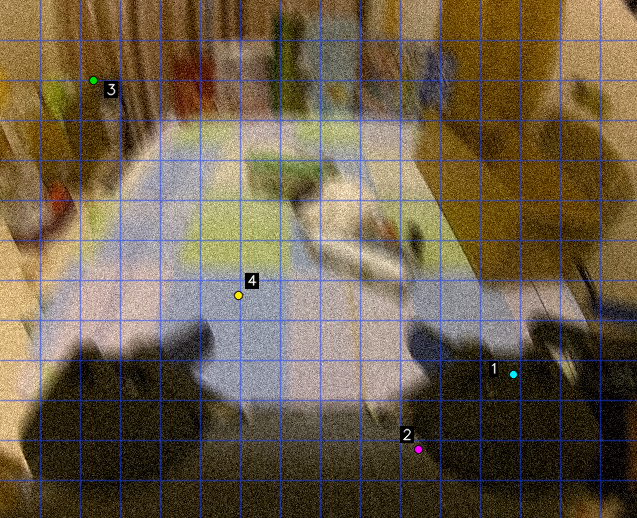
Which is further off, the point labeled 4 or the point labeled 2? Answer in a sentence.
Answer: The point labeled 4 is the farther one.
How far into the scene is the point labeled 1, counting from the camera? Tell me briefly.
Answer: Roughly 6.4 centimetres from the viewpoint.
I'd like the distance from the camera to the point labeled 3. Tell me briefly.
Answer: Close to 121.9 centimetres.
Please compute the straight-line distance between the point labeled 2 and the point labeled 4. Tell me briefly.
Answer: Somewhere around 30.6 centimetres.
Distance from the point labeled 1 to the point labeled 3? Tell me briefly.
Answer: Estimated: 210.4 centimetres.
